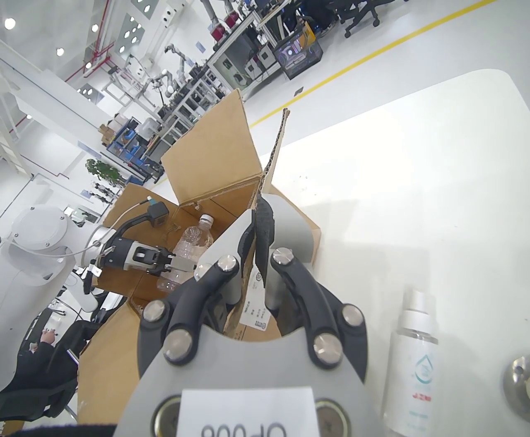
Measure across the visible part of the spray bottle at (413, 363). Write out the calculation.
True span ~ 4.2 cm
Edges: (389, 361), (437, 365)
Apparent span = sqrt((437 - 389)**2 + (365 - 361)**2) = 48 px
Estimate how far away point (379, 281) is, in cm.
25.6
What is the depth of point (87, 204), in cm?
555.6
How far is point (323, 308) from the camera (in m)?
0.066
